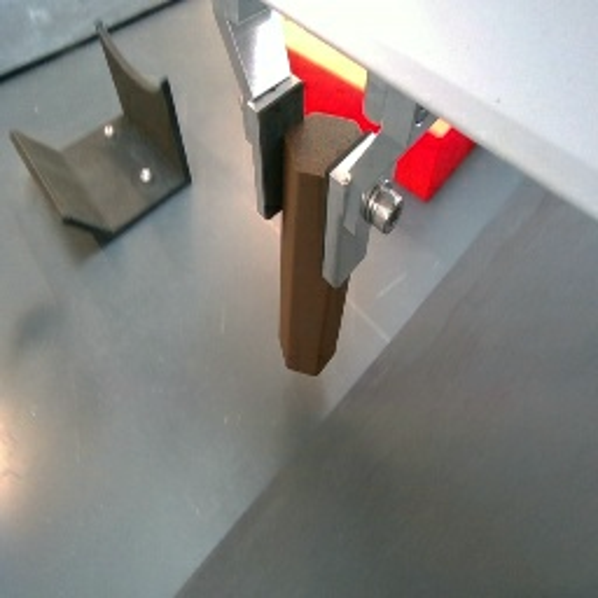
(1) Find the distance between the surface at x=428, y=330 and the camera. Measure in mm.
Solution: Roughly 214 mm
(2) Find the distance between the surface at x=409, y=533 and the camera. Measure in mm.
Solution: Roughly 120 mm
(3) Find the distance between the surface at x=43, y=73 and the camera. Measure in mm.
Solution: Roughly 442 mm
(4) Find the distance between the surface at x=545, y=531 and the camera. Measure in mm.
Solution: Roughly 95 mm
